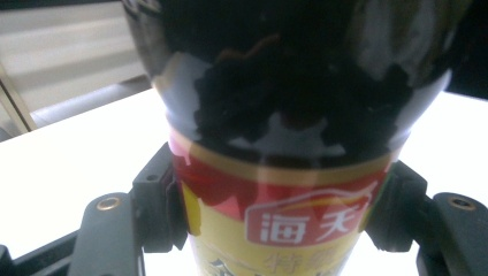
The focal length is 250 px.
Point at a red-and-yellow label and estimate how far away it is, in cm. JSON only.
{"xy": [276, 216], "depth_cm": 5.7}
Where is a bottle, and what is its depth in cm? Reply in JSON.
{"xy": [297, 82], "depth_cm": 3.9}
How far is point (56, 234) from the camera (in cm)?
17.3
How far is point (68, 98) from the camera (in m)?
1.232
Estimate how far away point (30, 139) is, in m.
0.295
